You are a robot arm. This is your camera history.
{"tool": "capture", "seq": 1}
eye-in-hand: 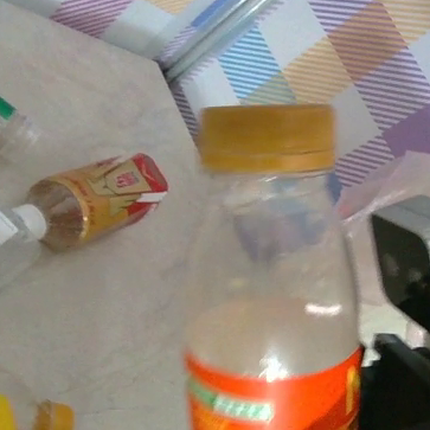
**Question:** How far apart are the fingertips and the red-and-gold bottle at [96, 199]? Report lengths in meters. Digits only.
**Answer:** 0.352

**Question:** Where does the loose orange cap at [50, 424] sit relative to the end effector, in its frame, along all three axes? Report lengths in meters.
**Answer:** left: 0.127, then down: 0.169, then forward: 0.153

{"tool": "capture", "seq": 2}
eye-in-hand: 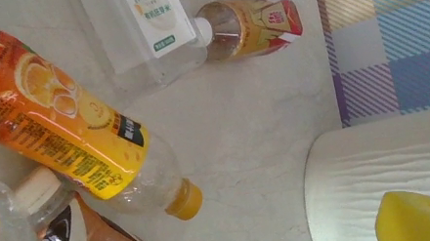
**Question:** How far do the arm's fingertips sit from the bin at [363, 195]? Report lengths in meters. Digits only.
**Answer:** 0.437

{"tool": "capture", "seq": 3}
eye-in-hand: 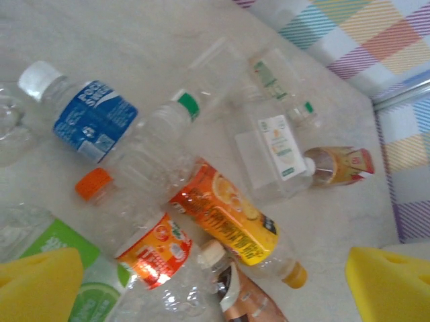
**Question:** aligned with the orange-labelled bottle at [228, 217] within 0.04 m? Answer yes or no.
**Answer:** no

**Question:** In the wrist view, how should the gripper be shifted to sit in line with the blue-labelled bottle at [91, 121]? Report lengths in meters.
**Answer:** left: 0.097, then up: 0.009

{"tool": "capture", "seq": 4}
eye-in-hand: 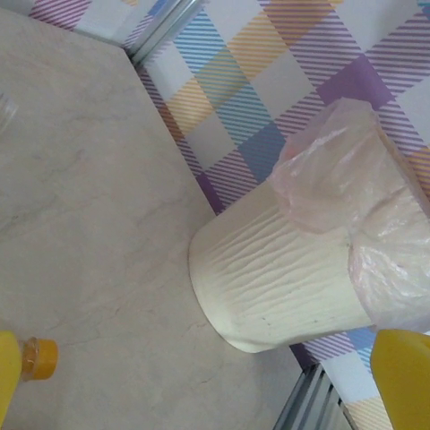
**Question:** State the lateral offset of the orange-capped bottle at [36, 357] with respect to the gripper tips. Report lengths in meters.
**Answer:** left: 0.117

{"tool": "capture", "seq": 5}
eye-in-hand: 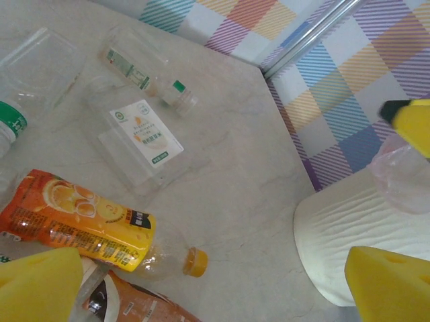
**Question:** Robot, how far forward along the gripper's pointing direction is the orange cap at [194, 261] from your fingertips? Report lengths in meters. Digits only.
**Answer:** 0.146

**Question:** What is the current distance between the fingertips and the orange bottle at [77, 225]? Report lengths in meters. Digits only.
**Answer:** 0.177

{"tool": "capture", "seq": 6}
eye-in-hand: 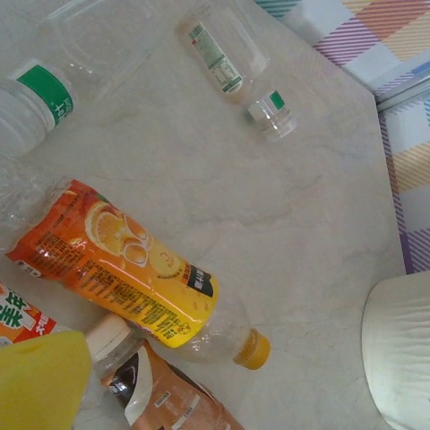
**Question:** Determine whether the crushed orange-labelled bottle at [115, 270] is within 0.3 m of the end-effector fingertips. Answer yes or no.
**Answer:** yes

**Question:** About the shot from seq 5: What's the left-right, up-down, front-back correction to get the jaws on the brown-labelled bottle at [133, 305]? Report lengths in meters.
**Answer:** left: 0.070, then down: 0.147, then forward: 0.087

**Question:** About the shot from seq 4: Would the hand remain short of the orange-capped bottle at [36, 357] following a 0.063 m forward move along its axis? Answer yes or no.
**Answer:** yes

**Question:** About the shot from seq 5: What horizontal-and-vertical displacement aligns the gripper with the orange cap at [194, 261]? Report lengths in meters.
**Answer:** left: 0.019, then down: 0.156

